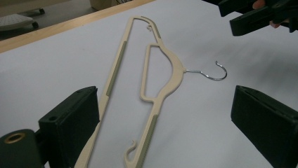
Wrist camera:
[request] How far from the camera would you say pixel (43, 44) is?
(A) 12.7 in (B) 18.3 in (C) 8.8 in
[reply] A
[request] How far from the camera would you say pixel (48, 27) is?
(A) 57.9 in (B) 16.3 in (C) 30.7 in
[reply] B
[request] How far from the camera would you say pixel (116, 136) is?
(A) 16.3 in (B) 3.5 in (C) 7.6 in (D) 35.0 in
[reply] C
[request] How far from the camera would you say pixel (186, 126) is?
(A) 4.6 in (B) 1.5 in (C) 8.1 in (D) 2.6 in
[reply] C
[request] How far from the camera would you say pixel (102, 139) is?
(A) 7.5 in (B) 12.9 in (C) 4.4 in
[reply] A
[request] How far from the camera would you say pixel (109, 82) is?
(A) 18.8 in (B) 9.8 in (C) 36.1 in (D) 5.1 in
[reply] B
